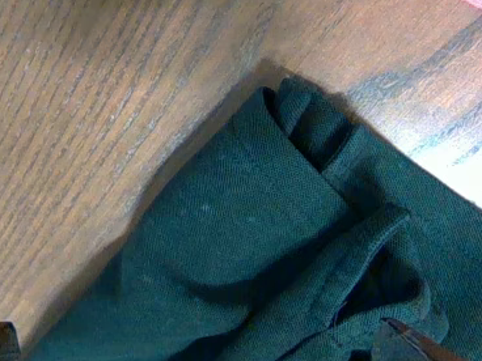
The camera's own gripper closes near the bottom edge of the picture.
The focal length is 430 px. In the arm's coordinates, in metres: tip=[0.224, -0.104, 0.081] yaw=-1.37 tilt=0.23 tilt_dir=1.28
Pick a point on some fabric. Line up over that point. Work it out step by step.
Fabric: pixel (303, 240)
Spot straight below the gripper: (231, 235)
Error right in the image ≈ 0.026 m
Error up in the image ≈ -0.001 m
Image right, in the arm's axes = (cos(yaw), sin(yaw)) = (cos(-1.37), sin(-1.37)) = (0.199, -0.980)
Image up, in the arm's axes = (-sin(yaw), cos(yaw)) = (0.980, 0.199)
Move = error right × image right + error up × image up = 0.026 × (0.199, -0.980) + (-0.001) × (0.980, 0.199) = (0.004, -0.026) m
New position = tip + move = (0.224, -0.104) + (0.004, -0.026) = (0.228, -0.130) m
Length of the move = √(0.004² + (-0.026)²) = 0.026 m
Lined up to begin with (within 0.02 m)? 0.026 ≥ 0.02, so no
